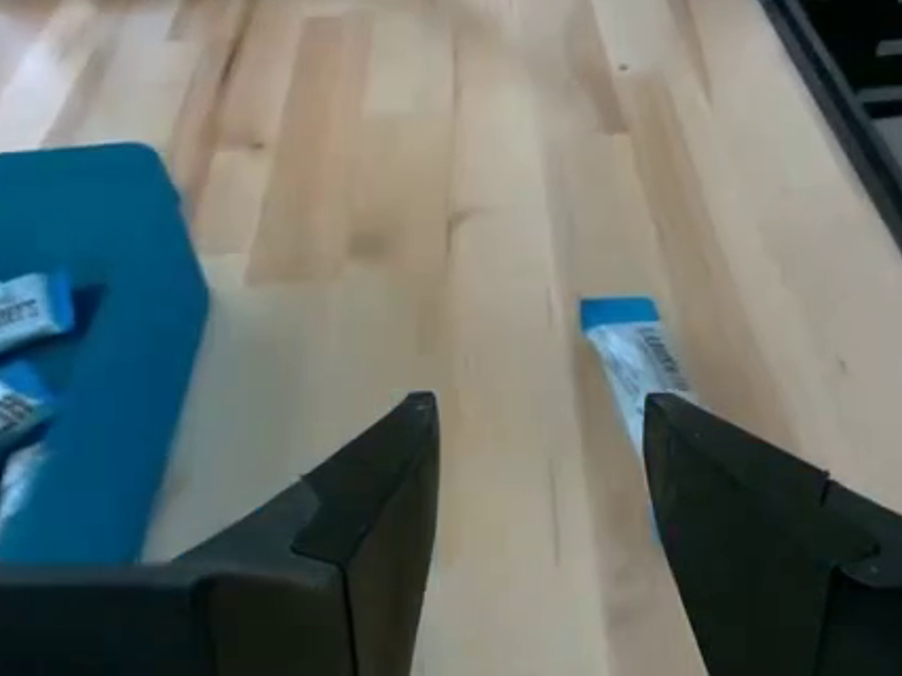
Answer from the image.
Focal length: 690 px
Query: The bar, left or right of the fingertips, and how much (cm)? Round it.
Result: right: 4 centimetres
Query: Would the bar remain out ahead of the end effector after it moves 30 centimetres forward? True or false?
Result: false
